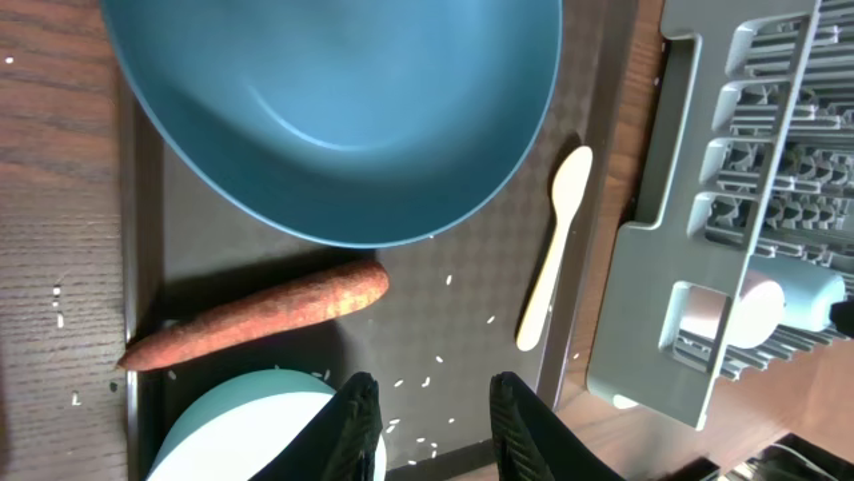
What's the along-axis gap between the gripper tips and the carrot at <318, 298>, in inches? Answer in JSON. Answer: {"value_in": 4.5}
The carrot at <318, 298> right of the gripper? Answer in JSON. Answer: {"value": false}
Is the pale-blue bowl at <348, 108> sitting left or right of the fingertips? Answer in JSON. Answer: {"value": "left"}
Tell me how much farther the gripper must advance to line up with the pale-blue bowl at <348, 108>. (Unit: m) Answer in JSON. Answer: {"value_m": 0.167}
